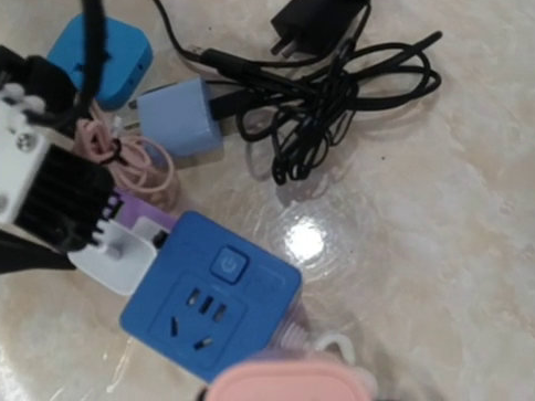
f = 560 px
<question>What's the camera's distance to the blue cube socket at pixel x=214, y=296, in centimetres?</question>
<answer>~22.6 cm.</answer>
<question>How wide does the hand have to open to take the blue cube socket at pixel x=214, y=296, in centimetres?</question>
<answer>~5.8 cm.</answer>
